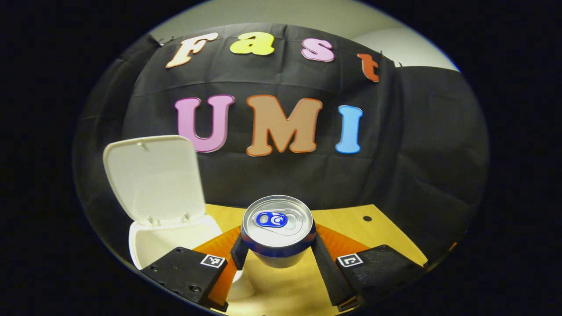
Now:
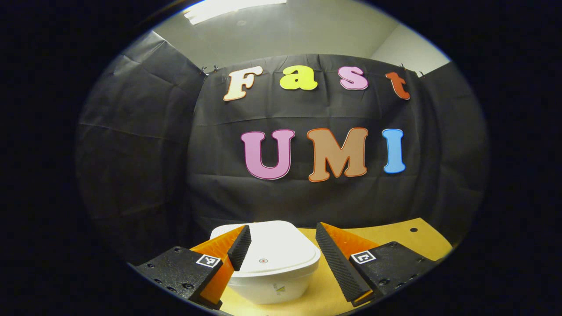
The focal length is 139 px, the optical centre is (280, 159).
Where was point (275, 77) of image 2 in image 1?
[228, 42]
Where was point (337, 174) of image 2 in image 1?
[281, 149]
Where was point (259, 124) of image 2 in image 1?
[196, 90]
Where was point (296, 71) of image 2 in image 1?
[253, 37]
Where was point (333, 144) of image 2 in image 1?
[279, 114]
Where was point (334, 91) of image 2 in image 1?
[292, 58]
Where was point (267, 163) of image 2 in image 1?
[201, 133]
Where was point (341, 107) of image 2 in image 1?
[295, 75]
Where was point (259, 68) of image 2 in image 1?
[214, 34]
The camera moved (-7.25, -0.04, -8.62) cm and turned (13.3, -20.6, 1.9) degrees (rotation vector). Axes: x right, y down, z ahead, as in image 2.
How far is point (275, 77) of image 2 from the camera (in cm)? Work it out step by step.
Same point in image 1: (228, 42)
Lens distortion: too large to triangulate
Depth by eye: about 74.5 cm
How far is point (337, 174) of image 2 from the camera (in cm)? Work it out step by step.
Same point in image 1: (281, 149)
Lens distortion: small
Without the rotation = (281, 149) rotated by (-13.3, 20.6, -1.9) degrees = (334, 181)
Parallax in y = 181 - 174 = 7 px, too small to triangulate
Depth by eye: about 66.3 cm
